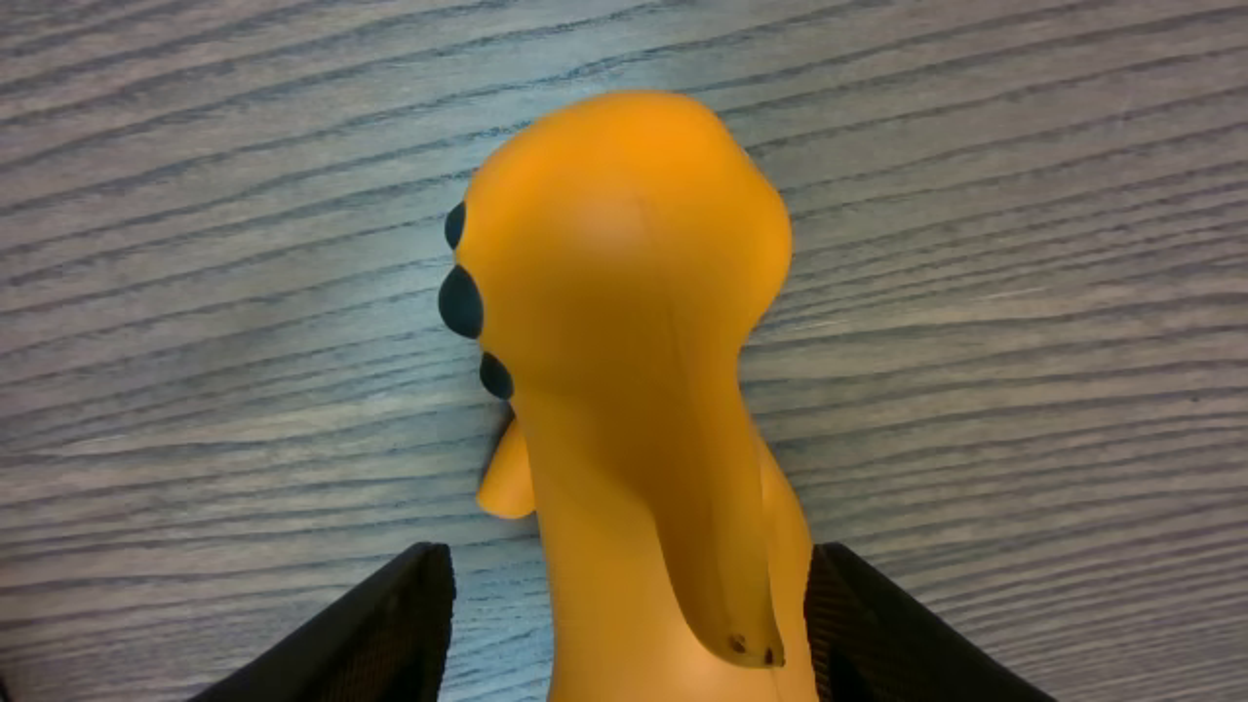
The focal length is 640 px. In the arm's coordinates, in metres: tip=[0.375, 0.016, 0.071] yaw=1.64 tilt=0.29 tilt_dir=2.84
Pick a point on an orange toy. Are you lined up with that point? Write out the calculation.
Orange toy: at (617, 227)
Going straight down, the gripper lands at: (607, 532)
Error right in the image ≈ 0.002 m
Error up in the image ≈ 0.052 m
Image right, in the arm's axes = (cos(yaw), sin(yaw)) = (cos(1.64), sin(1.64)) = (-0.069, 0.998)
Image up, in the arm's axes = (-sin(yaw), cos(yaw)) = (-0.998, -0.069)
Move = error right × image right + error up × image up = 0.002 × (-0.069, 0.998) + 0.052 × (-0.998, -0.069) = (-0.052, -0.002) m
Target = tip + move = (0.375, 0.016) + (-0.052, -0.002) = (0.323, 0.014) m
Distance to move = √((-0.052)² + (-0.002)²) = 0.052 m
Lined up (within 0.02 m)? 0.052 ≥ 0.02, so no
